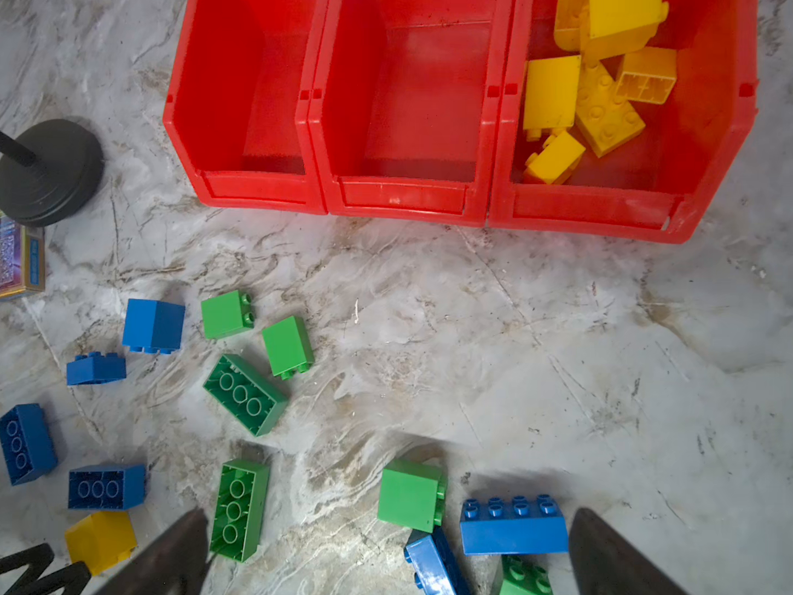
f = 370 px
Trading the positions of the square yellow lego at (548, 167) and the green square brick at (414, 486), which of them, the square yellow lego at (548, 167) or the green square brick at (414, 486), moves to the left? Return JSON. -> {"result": "the square yellow lego"}
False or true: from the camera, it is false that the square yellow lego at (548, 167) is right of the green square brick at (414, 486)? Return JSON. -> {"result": "false"}
